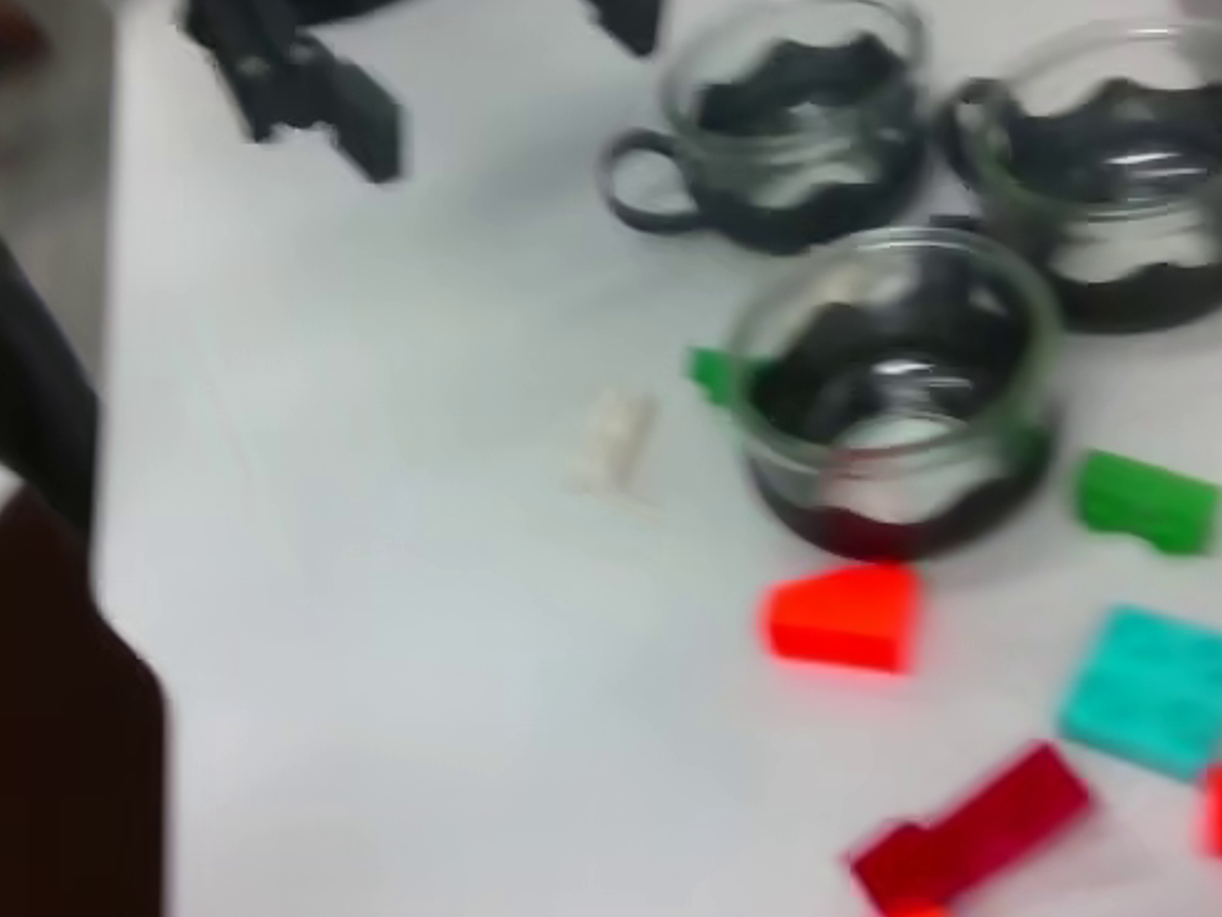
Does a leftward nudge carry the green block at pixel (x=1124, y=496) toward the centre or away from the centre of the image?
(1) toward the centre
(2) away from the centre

1

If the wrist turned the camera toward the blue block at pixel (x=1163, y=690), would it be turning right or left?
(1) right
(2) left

1

